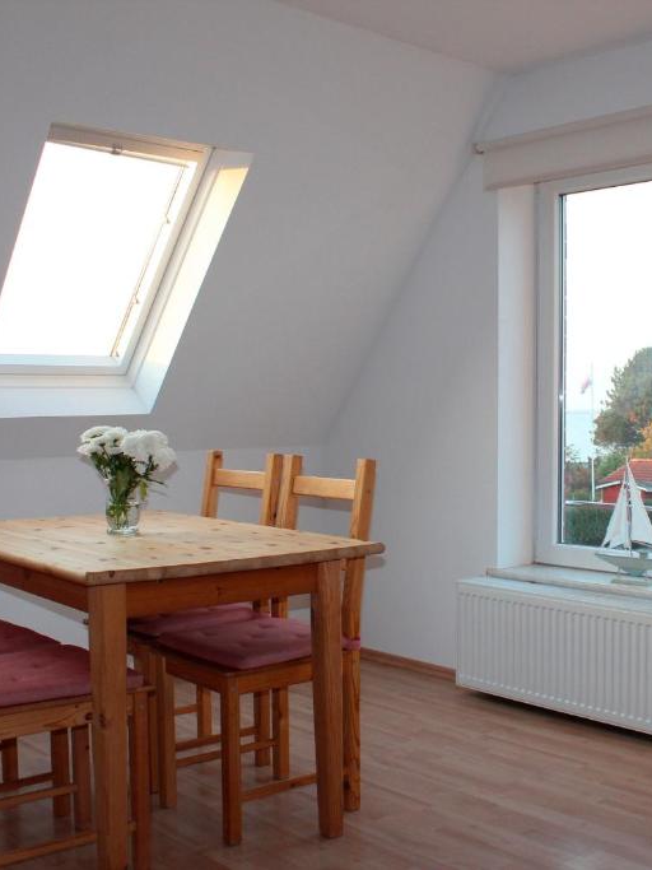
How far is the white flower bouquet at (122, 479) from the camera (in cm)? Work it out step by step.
Edges: (122, 426), (122, 535)
True span: about 30.1 cm
Span in pixels = 535 - 426 = 109 px
Focal length: about 1110 px
Depth = focal length * true span / span in pixels = 1110 * 30.1 / 109 = 306.5 cm
